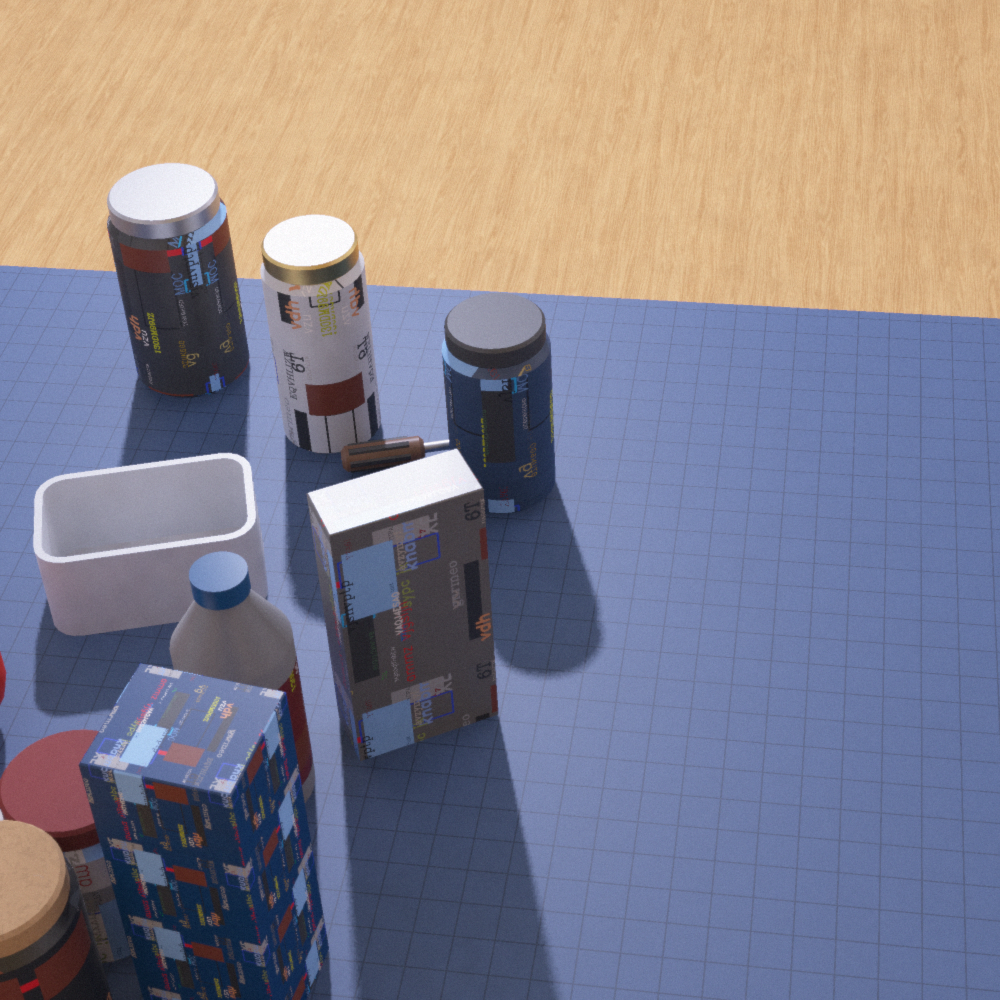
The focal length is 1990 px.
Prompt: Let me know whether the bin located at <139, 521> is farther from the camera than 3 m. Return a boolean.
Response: false

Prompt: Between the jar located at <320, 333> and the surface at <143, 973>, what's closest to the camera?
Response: the surface at <143, 973>

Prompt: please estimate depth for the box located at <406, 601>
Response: 1.065 m

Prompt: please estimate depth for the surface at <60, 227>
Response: 2.851 m

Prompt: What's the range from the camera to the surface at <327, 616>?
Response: 1.090 m

